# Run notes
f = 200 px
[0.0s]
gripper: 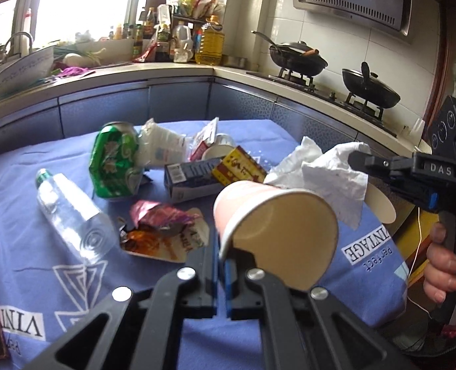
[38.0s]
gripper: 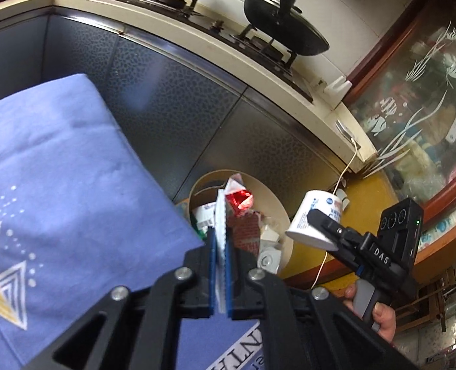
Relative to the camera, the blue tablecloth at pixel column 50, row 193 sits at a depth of 0.15 m.
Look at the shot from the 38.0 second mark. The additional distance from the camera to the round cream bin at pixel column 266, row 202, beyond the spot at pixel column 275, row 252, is 0.15 m.
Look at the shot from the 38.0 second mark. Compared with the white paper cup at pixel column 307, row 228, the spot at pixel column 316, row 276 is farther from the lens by 0.23 m.
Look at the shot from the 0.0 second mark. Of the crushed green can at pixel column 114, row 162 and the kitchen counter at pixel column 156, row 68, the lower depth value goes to the crushed green can.
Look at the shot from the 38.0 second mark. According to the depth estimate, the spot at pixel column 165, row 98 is 0.48 m from the camera.
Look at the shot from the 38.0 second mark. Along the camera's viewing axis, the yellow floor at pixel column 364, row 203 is 0.45 m out.
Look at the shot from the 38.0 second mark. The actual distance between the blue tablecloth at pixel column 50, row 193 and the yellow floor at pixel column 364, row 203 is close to 0.63 m.
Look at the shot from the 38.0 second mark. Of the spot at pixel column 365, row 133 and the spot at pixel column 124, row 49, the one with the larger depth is the spot at pixel column 365, row 133.
